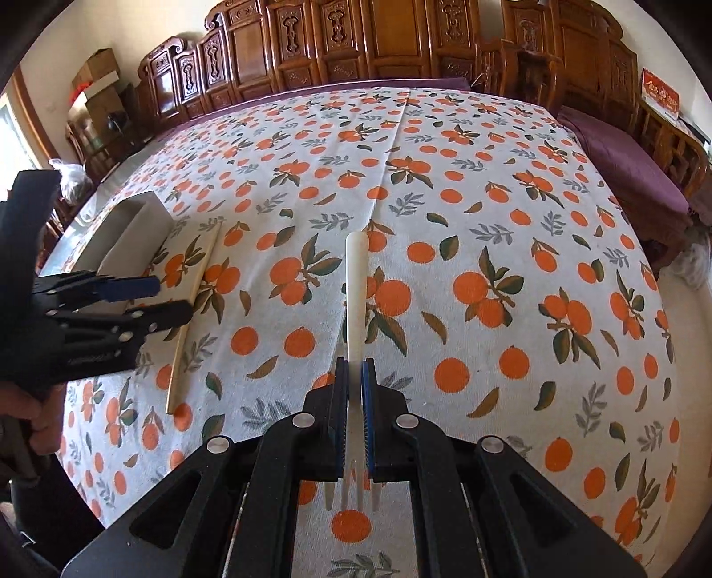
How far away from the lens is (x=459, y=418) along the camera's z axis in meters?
0.13

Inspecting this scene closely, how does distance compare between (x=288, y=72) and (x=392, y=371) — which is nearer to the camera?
(x=392, y=371)

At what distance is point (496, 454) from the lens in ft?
0.20

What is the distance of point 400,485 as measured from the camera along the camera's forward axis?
0.12 m

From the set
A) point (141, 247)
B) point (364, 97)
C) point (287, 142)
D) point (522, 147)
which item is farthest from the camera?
point (364, 97)

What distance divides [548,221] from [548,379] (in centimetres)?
14.9

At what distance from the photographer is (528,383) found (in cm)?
13.5

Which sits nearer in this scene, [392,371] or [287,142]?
[392,371]

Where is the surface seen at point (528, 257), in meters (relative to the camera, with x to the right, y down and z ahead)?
(0.136, -0.034, 0.181)

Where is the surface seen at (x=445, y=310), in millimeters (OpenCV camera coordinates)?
(58, 7, 170)

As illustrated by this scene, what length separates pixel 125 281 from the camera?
0.544 ft

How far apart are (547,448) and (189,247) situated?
0.35 metres

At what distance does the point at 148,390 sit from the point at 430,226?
26.9cm

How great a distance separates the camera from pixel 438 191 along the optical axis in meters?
0.23

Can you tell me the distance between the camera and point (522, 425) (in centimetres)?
12.3

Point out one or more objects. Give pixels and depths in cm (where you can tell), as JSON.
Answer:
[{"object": "chopstick", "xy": [195, 289], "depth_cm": 21.5}, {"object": "purple undercloth", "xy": [623, 164]}, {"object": "tray", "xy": [129, 226], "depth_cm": 21.4}, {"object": "white plastic fork", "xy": [356, 289], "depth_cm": 12.4}]

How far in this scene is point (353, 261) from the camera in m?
0.12

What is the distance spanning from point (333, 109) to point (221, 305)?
1.340ft
